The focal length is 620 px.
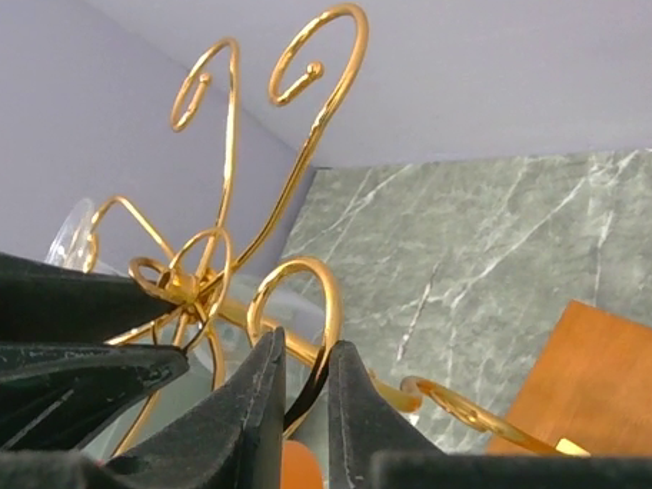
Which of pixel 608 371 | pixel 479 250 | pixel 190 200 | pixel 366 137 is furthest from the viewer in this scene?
pixel 190 200

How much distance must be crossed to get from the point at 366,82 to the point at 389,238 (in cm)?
17.2

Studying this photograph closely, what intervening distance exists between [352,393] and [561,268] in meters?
0.45

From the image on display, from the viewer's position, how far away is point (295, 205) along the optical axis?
86.7cm

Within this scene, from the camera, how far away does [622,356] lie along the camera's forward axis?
0.42 metres

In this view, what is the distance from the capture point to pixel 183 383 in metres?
0.58

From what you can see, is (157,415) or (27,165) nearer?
(157,415)

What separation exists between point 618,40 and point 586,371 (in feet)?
0.75

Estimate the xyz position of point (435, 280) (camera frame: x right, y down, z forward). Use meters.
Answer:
(0.108, 0.036, 0.611)

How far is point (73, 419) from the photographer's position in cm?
22.4

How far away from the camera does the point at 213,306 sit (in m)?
0.24

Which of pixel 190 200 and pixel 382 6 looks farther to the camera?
pixel 190 200

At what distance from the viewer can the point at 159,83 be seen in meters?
0.76

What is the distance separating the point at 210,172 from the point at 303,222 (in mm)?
138

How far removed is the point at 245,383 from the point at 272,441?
11mm

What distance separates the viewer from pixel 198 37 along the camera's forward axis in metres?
0.69

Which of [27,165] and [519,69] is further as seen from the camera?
[27,165]

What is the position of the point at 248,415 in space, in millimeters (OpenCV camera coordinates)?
(-12, 26, 94)

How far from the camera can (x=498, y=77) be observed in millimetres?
517

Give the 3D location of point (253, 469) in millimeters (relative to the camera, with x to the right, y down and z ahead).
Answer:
(-10, 31, 83)

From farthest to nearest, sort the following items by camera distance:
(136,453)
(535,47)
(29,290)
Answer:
(535,47)
(29,290)
(136,453)

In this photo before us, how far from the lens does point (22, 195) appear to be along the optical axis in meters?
0.68

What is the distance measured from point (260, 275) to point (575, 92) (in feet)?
1.58
